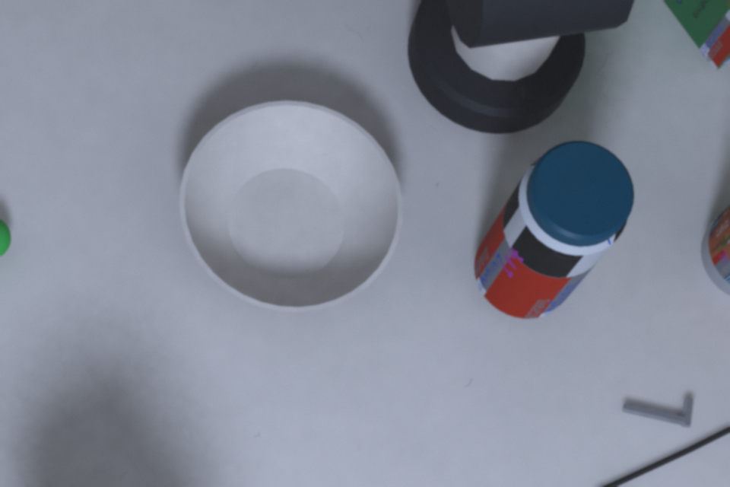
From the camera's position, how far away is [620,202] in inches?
37.78

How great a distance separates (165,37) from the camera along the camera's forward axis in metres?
1.114

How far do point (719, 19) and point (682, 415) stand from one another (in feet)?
0.827

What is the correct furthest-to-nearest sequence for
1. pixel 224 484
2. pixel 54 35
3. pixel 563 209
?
pixel 54 35 → pixel 224 484 → pixel 563 209

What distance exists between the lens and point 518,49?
1057 mm

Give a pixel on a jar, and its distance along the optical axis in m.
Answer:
(553,229), 0.951 m

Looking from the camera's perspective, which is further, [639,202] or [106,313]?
[639,202]

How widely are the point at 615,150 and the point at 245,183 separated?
0.780 ft

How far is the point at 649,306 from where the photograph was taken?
1103 mm

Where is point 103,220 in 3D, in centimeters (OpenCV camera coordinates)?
(-15.7, -1.4, 107.0)

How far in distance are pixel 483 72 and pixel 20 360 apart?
0.328 metres

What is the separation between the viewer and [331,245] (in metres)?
1.081

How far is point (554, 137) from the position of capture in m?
1.131

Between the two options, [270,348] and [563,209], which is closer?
[563,209]

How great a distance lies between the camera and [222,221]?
3.523 ft

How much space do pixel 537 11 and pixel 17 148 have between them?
32.5cm

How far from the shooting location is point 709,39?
1148 mm

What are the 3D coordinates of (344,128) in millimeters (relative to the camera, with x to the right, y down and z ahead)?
(-13, -69, 1077)
